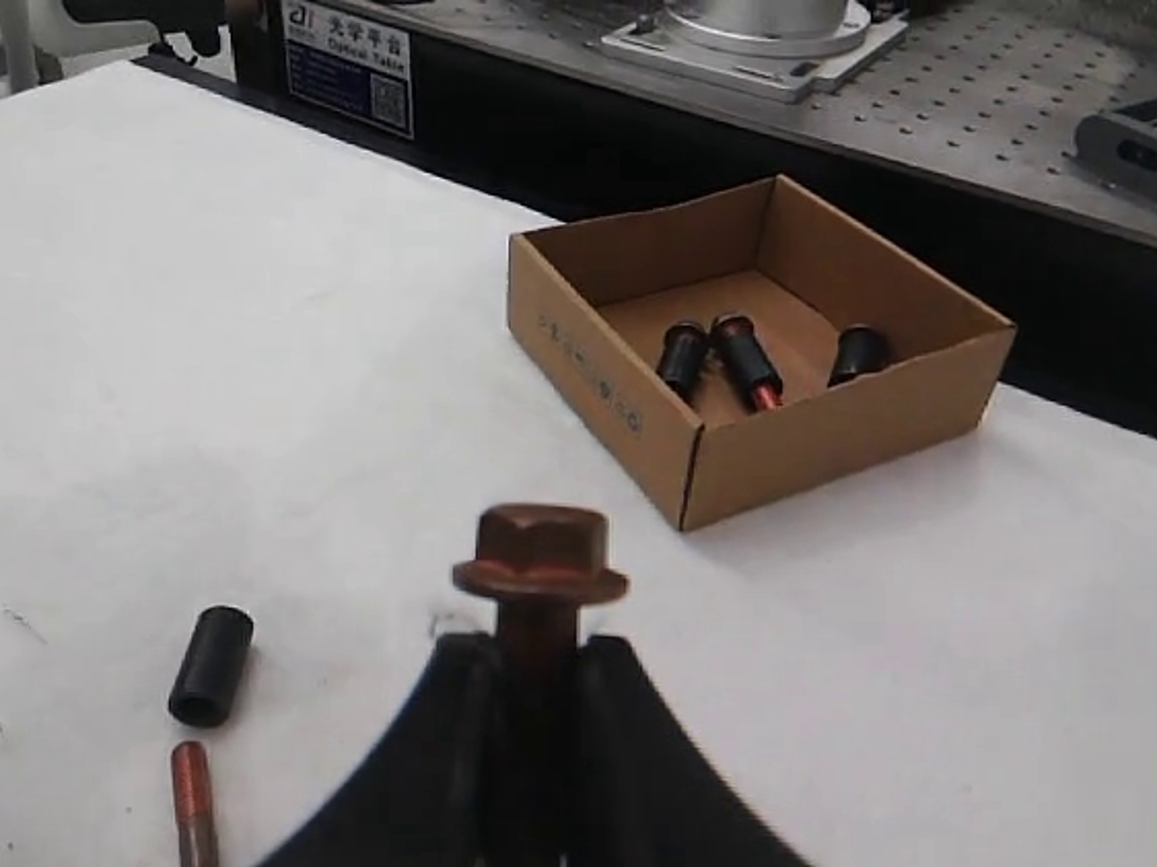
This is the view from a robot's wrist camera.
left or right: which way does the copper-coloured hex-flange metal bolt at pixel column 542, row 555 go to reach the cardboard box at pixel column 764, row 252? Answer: right
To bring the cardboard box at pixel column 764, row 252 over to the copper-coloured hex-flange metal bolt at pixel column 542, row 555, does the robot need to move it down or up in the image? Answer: down
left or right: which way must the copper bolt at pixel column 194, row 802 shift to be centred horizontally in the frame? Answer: right
